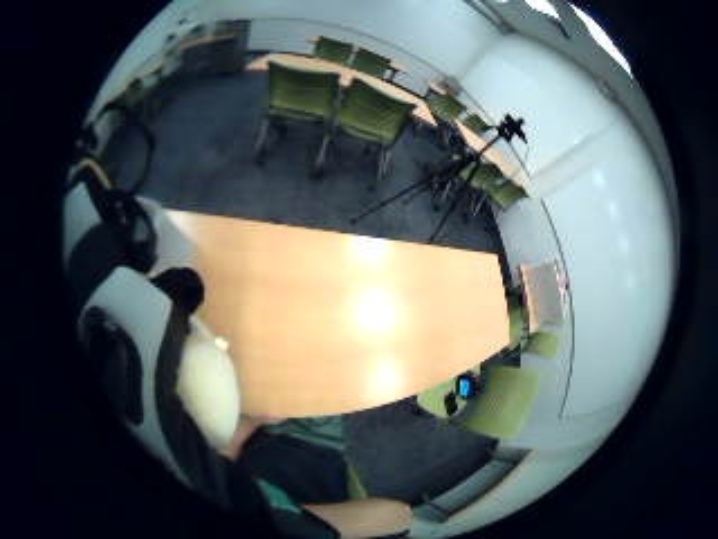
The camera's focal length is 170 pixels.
Pixel (335, 243) sits 0.438 meters from the camera.
From the viewpoint of this photo, pixel (330, 378) is 0.337 meters away.
The distance from the camera to pixel (461, 263) is 0.603 meters.
From the lens, pixel (366, 315) is about 0.414 meters away.
The estimated depth of pixel (467, 306) from the camera is 0.555 meters.
